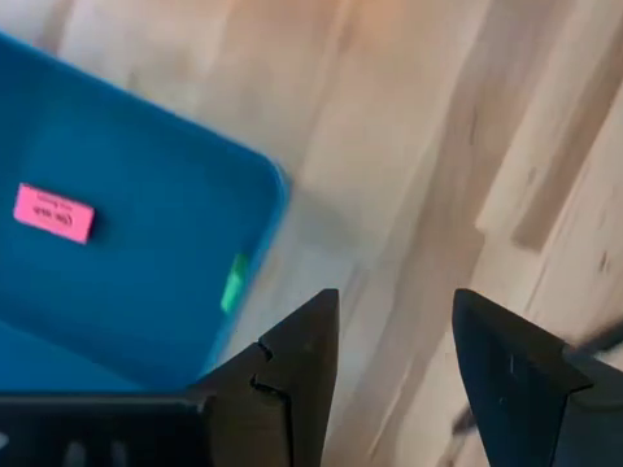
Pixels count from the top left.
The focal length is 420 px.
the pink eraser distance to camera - 25.0cm
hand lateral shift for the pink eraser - Left 20.3cm
